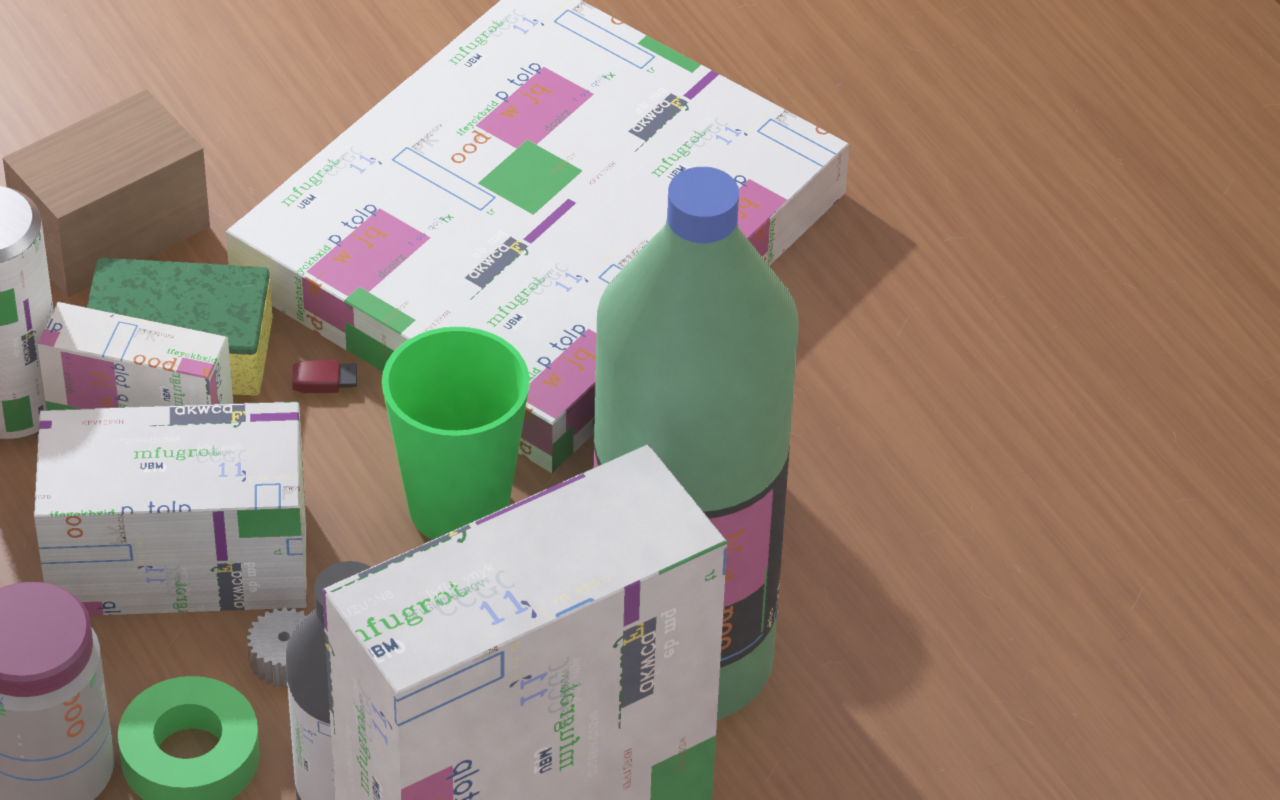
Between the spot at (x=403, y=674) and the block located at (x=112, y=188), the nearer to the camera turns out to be the spot at (x=403, y=674).
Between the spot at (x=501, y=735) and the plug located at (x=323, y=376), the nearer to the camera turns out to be the spot at (x=501, y=735).
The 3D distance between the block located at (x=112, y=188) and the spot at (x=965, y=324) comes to 0.44m.
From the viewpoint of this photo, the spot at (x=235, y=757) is 1.80m away.
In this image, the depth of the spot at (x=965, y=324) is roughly 2.02m.
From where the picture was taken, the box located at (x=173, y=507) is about 1.82m away.
